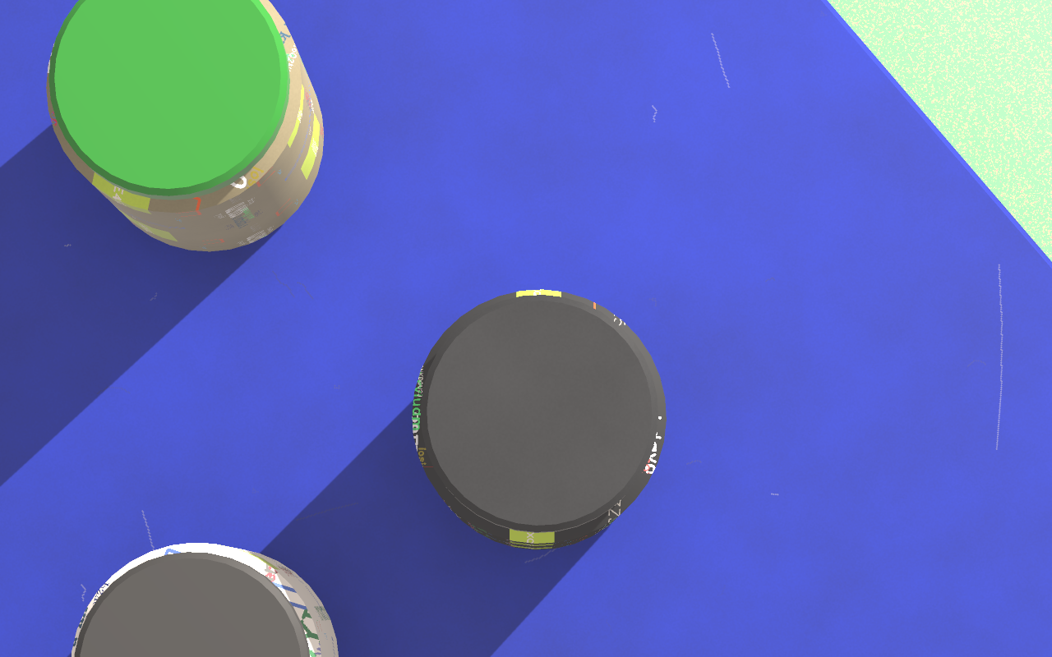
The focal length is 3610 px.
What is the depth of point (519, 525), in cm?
109.7
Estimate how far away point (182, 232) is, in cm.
118.8
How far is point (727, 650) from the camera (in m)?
1.244
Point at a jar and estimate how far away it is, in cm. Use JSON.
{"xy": [538, 418], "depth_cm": 109.9}
